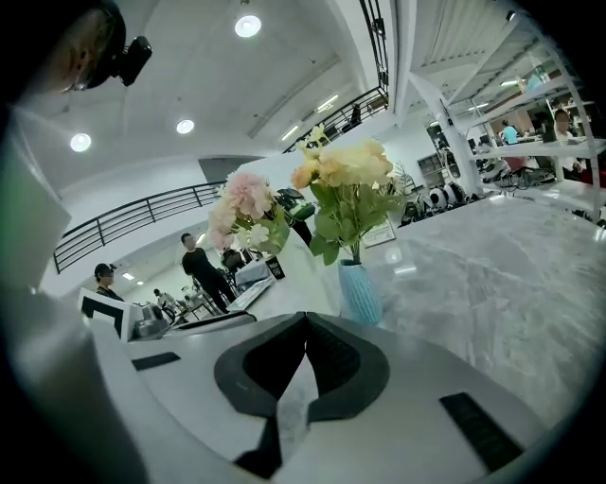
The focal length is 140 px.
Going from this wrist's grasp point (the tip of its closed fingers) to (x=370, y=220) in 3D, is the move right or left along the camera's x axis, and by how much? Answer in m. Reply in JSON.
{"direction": "right", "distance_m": 0.088}

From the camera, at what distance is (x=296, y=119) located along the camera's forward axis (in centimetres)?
559.1

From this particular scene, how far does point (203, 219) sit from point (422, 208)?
5.317m

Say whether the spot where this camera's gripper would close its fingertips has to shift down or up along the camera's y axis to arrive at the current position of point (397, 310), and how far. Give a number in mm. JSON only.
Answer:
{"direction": "down", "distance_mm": 67}

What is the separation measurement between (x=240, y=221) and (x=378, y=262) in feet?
1.257

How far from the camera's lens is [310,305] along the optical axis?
0.884ft

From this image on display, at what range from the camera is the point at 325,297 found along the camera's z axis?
25.9cm

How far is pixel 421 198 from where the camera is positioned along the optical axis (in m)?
2.047

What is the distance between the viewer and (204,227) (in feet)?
13.241

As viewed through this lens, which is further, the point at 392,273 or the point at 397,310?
the point at 392,273

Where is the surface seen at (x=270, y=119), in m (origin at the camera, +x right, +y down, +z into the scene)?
(-1.544, -5.349, 4.898)

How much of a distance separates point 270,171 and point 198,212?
97.27 inches

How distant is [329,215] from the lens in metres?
0.196

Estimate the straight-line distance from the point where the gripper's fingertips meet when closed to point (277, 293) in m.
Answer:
0.477

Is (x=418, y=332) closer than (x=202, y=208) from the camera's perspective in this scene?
Yes

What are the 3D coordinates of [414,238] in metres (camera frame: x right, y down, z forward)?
(0.351, -0.017, 0.400)

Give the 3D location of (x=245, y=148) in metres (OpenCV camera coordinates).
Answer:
(-2.670, -4.196, 5.346)

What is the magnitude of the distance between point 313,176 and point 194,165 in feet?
19.697

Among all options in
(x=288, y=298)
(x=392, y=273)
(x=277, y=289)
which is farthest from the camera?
(x=277, y=289)

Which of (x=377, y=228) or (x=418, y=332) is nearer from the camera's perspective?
(x=418, y=332)

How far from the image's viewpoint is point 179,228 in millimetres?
3125

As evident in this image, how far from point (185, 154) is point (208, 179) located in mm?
1237

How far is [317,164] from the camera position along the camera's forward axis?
18.1 centimetres

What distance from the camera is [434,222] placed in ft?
1.343

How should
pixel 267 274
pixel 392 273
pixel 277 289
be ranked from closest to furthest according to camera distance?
pixel 392 273 → pixel 277 289 → pixel 267 274

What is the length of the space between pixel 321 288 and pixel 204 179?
5723mm

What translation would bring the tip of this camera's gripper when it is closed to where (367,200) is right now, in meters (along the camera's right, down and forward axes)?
(0.084, -0.107, 0.060)
